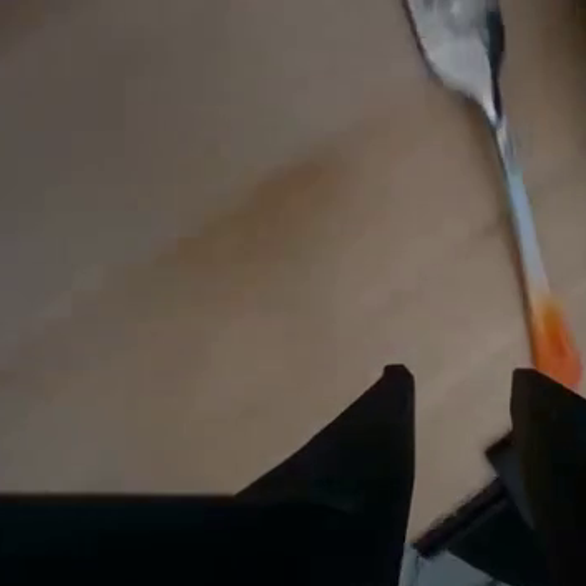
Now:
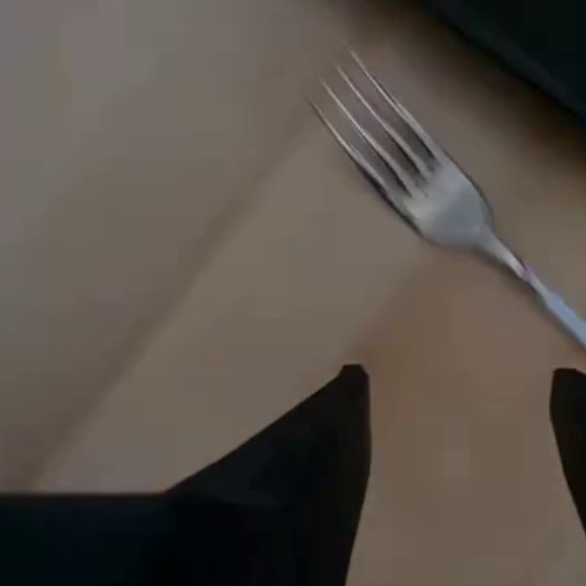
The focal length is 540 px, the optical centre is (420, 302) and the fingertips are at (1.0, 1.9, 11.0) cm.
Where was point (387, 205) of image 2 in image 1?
[405, 10]
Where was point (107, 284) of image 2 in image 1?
out of view
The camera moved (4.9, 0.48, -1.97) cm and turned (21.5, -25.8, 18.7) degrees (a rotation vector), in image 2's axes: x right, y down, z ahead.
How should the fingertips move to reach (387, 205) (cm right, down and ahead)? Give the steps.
In image 1: (405, 10)
Lens distortion: small
Corrected for the turn = (405, 10) rotated by (-21.5, 25.8, -18.7) degrees = (588, 207)
Shift in x = 588 - 387 = 201 px
Pixels from centre = 588 - 420 = 168 px
Depth = (focal length * move right - pixels from centre * move ahead) / shift = (540 * 4.9 - 168 * (-1.97)) / 201 = (2646 - (-330.96)) / 201 = 2976.96 / 201 = 14.8 cm
Right of the camera = (x - centre x) * depth / focal length = (387 - 420) * 14.8 / 540 = -0.9 cm
Down from the camera = (y - centre y) * depth / focal length = (205 - 302) * 14.8 / 540 = -2.7 cm
Offset = (right, down, depth) - fingertips = (-0.9, -2.7, 14.8) - (1.0, 1.9, 11.0) = (-1.9, -4.6, 3.8) cm
If I closed now, would that point be between the fingertips? no
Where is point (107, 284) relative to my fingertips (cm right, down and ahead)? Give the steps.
In image 1: out of view, so can't triangulate
Depth ~ 14.9 cm
Right of the camera = (x - centre x) * depth / focal length = (107 - 420) * 14.9 / 540 = -8.6 cm
Down from the camera = (y - centre y) * depth / focal length = (284 - 302) * 14.9 / 540 = -0.5 cm
Offset = (right, down, depth) - fingertips = (-8.6, -0.5, 14.9) - (1.0, 1.9, 11.0) = (-9.6, -2.4, 3.9) cm
If I closed now, would that point be between the fingertips? no
